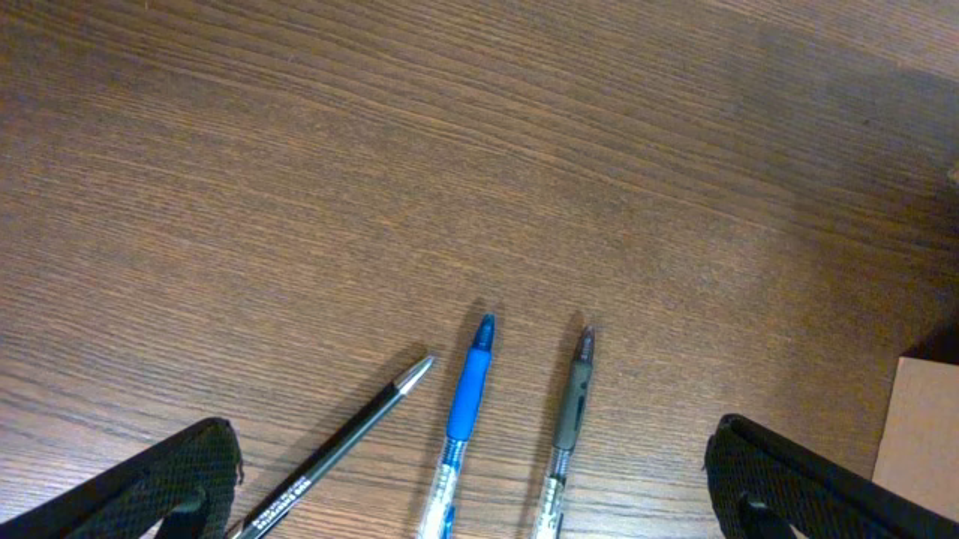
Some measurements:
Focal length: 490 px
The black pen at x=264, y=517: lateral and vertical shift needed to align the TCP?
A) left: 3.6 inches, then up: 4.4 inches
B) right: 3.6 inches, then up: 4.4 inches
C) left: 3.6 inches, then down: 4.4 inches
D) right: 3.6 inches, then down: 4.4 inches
C)
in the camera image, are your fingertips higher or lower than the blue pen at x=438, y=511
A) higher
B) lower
A)
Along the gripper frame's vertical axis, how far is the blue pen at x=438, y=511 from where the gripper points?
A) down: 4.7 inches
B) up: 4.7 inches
A)
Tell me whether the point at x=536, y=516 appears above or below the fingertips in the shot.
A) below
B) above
A)
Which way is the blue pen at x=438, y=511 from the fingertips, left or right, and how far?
left: 0.7 inches
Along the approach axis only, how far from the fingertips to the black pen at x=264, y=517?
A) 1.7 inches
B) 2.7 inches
B)
